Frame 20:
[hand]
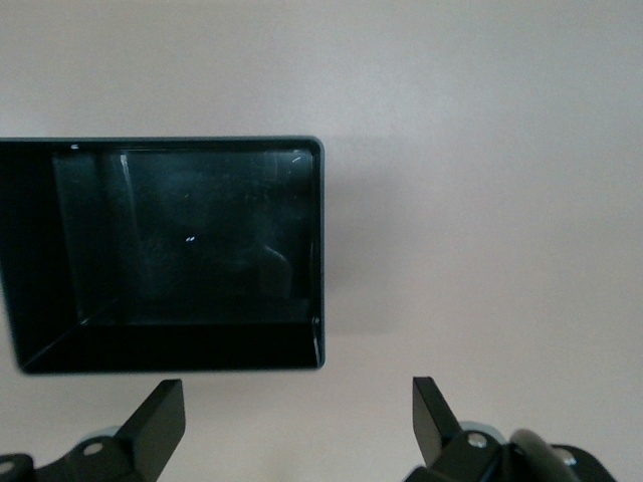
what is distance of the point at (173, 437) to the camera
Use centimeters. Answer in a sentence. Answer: From where the picture was taken, the point at (173, 437) is about 13.7 cm away.
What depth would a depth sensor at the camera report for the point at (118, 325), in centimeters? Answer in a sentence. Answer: From where the picture was taken, the point at (118, 325) is about 47.8 cm away.
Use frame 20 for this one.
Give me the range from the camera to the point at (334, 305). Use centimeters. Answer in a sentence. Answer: The z-distance from the camera to the point at (334, 305) is 50.6 cm.
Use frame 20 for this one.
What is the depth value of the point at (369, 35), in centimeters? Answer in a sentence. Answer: From the lens, the point at (369, 35) is about 43.1 cm away.
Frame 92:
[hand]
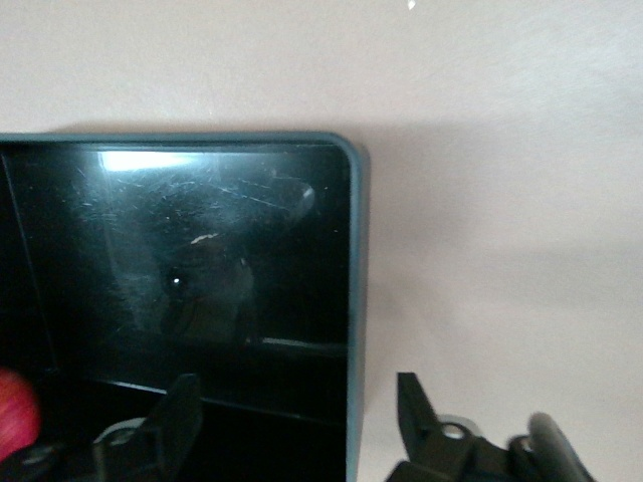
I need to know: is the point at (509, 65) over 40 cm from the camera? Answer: No.
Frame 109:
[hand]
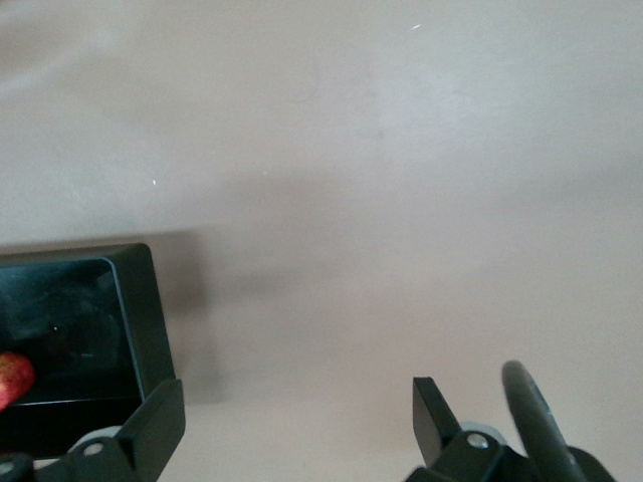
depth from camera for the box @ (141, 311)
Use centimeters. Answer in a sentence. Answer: The distance between the lens and the box @ (141, 311) is 45.2 cm.
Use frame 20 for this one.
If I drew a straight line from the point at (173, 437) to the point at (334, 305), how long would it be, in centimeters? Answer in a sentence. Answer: Measured point to point, the point at (173, 437) and the point at (334, 305) are 37.6 cm apart.
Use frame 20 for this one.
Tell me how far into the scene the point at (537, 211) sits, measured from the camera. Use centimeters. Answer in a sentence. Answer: The range from the camera to the point at (537, 211) is 48.2 cm.
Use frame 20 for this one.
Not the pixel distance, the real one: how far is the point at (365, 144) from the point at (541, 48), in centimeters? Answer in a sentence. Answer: The segment joining the point at (365, 144) and the point at (541, 48) has a length of 22.7 cm.
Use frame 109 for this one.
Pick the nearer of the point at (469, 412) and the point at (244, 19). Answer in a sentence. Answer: Of the two, the point at (469, 412) and the point at (244, 19), the one nearest the camera is the point at (244, 19).
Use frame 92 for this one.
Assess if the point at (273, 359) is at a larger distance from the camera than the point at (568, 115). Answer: Yes.
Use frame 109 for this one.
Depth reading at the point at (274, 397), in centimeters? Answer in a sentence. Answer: The estimated depth of the point at (274, 397) from the camera is 54.8 cm.
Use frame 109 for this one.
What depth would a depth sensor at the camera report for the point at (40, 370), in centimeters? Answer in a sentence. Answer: The point at (40, 370) has a depth from the camera of 54.5 cm.
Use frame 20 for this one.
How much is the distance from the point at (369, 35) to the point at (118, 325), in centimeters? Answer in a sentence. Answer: Between the point at (369, 35) and the point at (118, 325), the distance is 45.4 cm.
